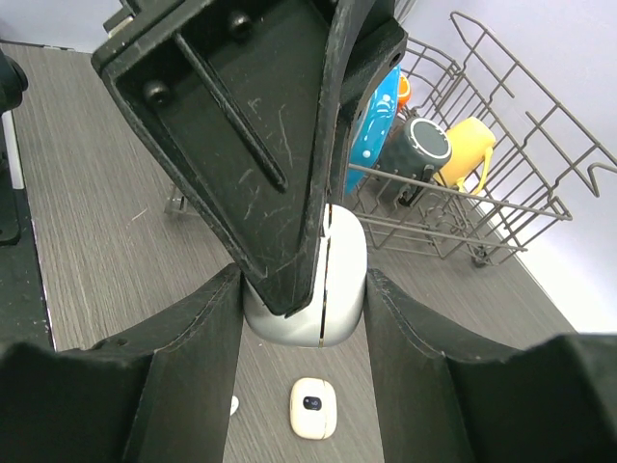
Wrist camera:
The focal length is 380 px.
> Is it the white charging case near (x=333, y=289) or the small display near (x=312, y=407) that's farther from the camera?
small display
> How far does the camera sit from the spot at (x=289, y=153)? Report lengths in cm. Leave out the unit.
10.8
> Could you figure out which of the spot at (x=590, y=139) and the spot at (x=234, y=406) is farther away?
spot at (x=590, y=139)
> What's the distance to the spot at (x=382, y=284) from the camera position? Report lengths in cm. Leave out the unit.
12.0
